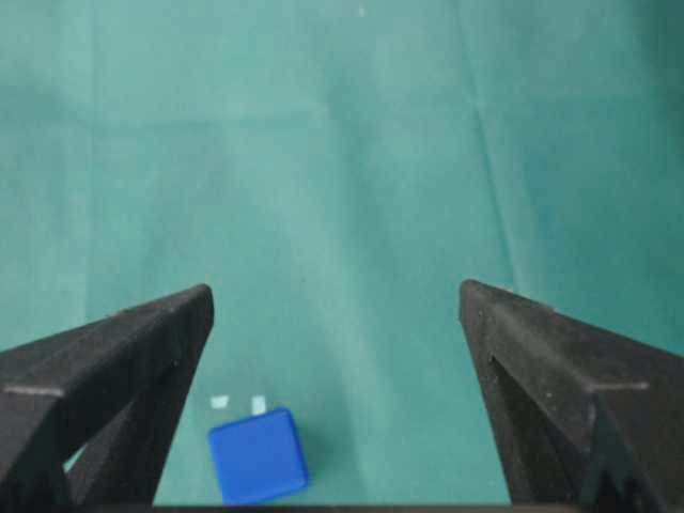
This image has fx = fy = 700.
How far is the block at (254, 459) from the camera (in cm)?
31.3
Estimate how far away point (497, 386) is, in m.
0.135
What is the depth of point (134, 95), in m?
0.411
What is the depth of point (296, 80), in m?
0.421
